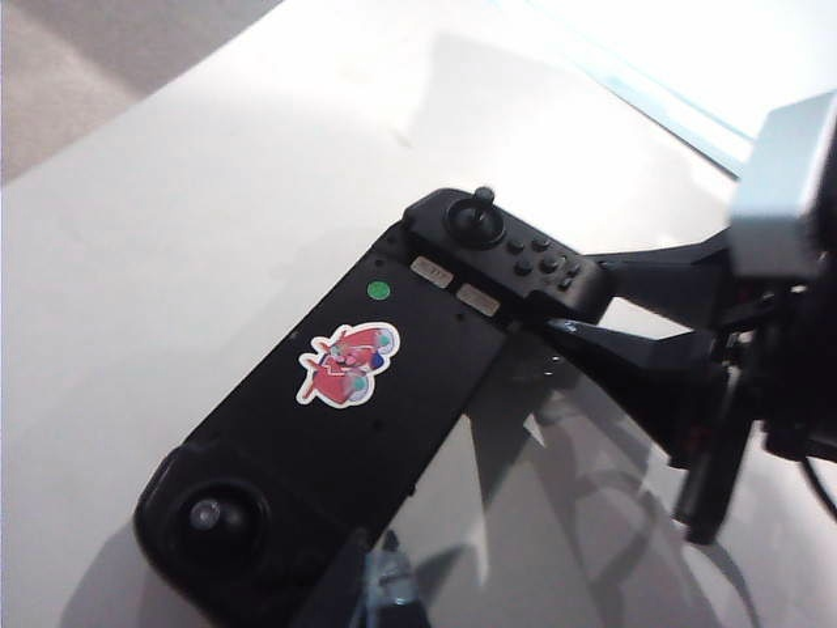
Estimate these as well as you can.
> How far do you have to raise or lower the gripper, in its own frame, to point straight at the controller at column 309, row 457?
79 millimetres down.
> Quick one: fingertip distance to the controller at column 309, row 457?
140 millimetres.
